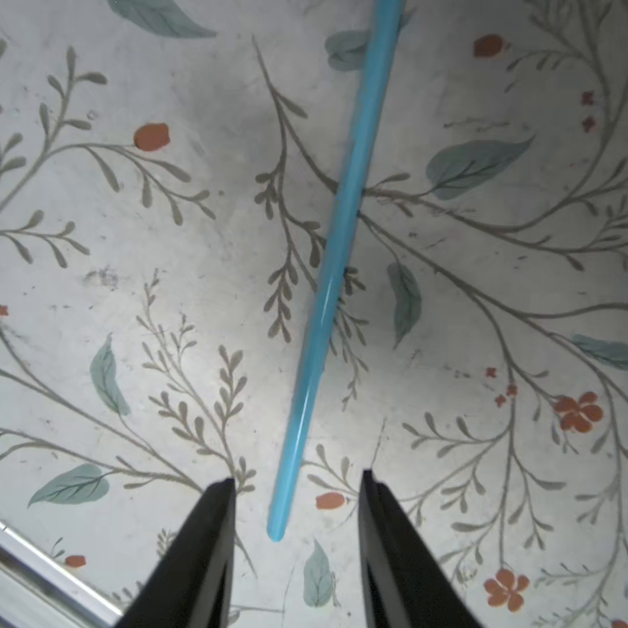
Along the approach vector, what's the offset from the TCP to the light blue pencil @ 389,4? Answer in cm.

6.2 cm

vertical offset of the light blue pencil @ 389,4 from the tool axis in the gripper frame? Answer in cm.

up: 10.3 cm

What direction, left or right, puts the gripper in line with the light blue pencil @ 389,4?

right

